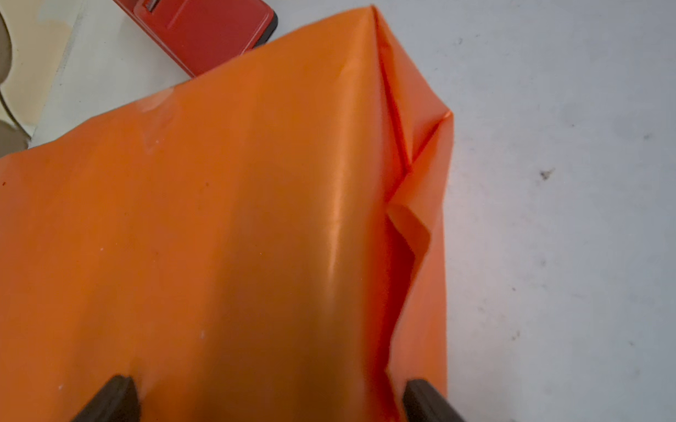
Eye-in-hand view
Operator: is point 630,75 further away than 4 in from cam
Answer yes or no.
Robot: Yes.
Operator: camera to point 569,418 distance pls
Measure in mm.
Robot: 121 mm.
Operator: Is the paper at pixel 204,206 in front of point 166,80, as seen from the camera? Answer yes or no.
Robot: Yes.
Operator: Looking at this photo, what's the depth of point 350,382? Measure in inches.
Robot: 2.9 in.
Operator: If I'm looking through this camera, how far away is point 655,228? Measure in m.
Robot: 0.124 m.
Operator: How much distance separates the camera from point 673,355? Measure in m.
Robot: 0.116 m.
